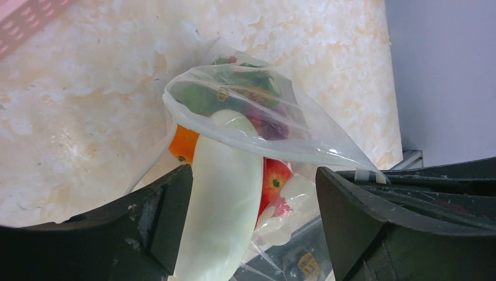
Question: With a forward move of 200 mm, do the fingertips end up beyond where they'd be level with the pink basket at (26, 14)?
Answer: yes

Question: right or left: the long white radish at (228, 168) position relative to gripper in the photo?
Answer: left

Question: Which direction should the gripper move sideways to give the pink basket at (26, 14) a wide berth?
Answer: right

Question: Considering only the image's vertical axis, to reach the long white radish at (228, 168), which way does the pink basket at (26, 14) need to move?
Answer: down

